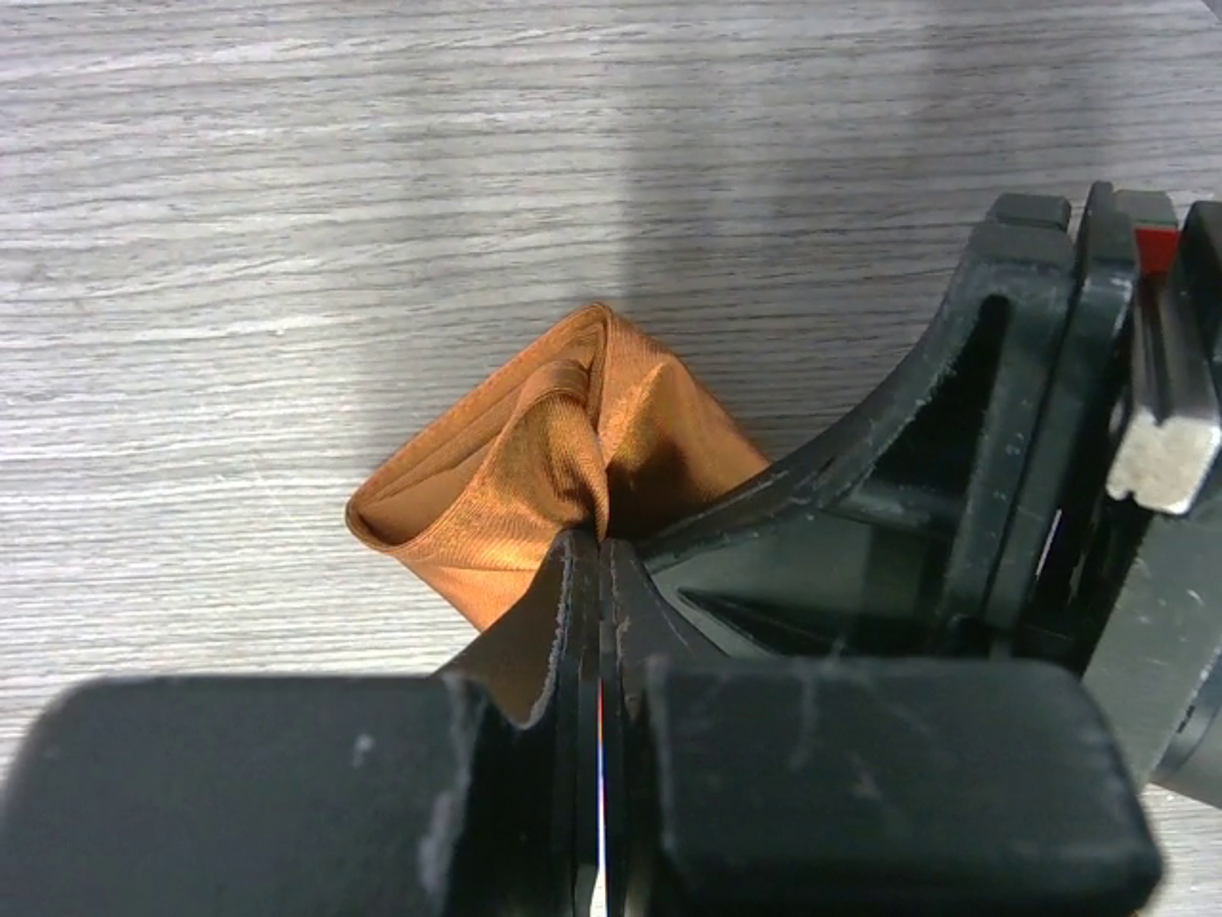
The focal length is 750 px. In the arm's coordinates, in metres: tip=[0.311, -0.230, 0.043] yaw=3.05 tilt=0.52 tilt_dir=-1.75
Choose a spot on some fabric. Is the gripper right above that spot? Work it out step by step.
Fabric: pixel (596, 430)
Going straight down, the gripper lands at: (590, 495)
Offset right in the picture ~ 0.000 m
Offset up in the picture ~ 0.025 m
Picture right, in the arm's axes = (cos(yaw), sin(yaw)) = (cos(3.05), sin(3.05)) = (-0.996, 0.091)
Picture up, in the arm's axes = (-sin(yaw), cos(yaw)) = (-0.091, -0.996)
Move = offset right * picture right + offset up * picture up = 0.000 * (-0.996, 0.091) + 0.025 * (-0.091, -0.996) = (-0.002, -0.025) m
New position = tip + move = (0.311, -0.230) + (-0.002, -0.025) = (0.309, -0.255) m
Length of the move = sqrt((-0.002)**2 + (-0.025)**2) = 0.025 m
Lined up (within 0.02 m)? 0.025 >= 0.02, so no
